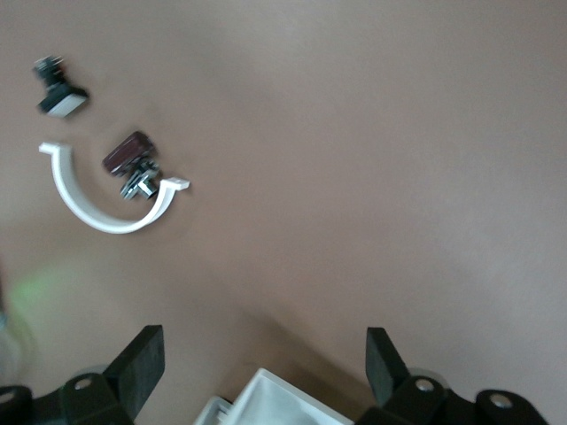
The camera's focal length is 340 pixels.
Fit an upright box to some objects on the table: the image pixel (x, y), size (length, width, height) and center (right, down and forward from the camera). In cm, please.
1. white curved plastic part: [64, 175], [20.0, 9.9, 2.4], [-22.0, -2.2, 44.7] cm

